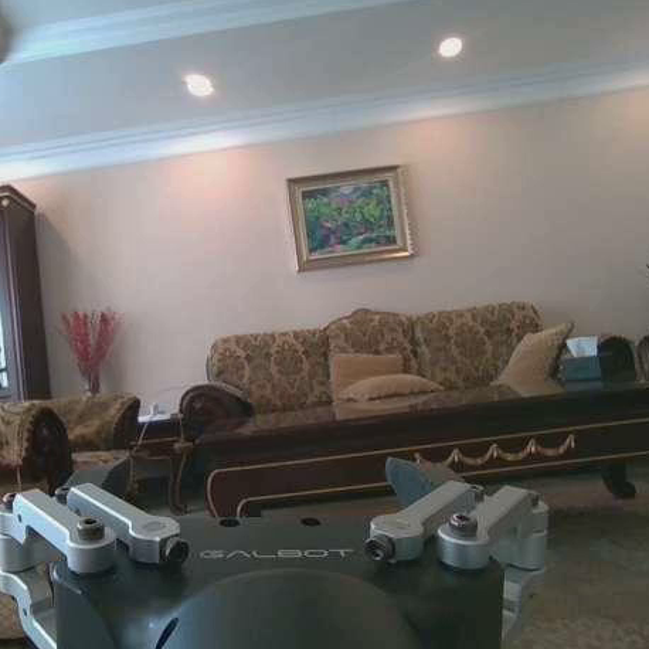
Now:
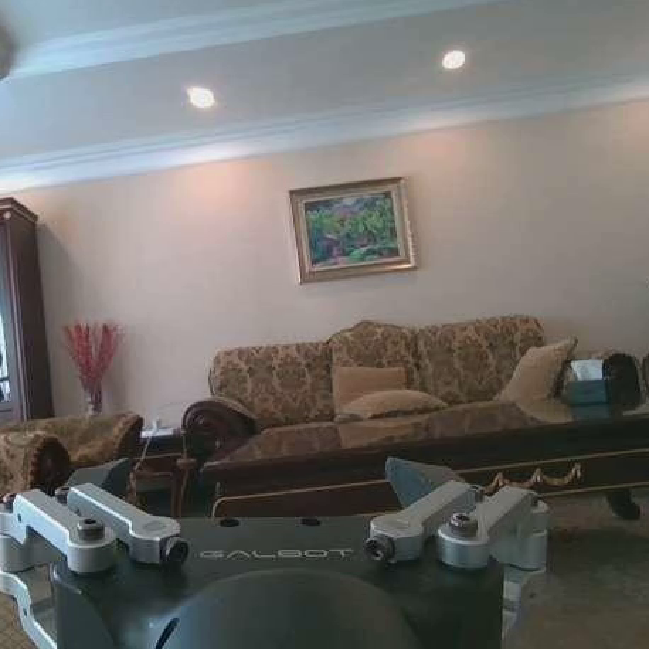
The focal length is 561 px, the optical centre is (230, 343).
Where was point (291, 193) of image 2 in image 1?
[288, 181]
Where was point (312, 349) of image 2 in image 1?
[310, 336]
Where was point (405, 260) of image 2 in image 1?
[403, 248]
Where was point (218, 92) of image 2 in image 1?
[216, 80]
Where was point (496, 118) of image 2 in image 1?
[493, 107]
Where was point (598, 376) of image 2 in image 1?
[593, 352]
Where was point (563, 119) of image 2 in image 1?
[560, 108]
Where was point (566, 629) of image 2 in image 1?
[559, 596]
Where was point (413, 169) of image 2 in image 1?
[411, 157]
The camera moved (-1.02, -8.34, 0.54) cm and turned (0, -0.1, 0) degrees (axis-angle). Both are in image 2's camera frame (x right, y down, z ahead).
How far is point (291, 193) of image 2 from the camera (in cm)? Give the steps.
Match in image 1: (288, 181)
Lens distortion: small
Corrected for the turn = (288, 181) rotated by (0, 0.1, 0) degrees = (289, 181)
Shift in y = 181 − 193 = -12 px
Pixels from centre = 181 − 343 = -162 px
Depth = (focal length × move down − pixels from centre × move ahead) / shift = (561 × (-8.34) − (-162) × 0.54) / (-12) = (-4678.74 − (-87.48)) / (-12) = -4591.26 / (-12) = 382.6 cm
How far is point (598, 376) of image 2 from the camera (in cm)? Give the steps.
Match in image 1: (593, 352)
Lens distortion: small
Corrected for the turn = (593, 352) rotated by (0, 0.1, 0) degrees = (594, 352)
Shift in y = 352 − 376 = -24 px
Pixels from centre = 352 − 343 = 9 px
Depth = (focal length × move down − pixels from centre × move ahead) / shift = (561 × (-8.34) − 9 × 0.54) / (-24) = (-4678.74 − 4.86) / (-24) = -4683.6 / (-24) = 195.2 cm
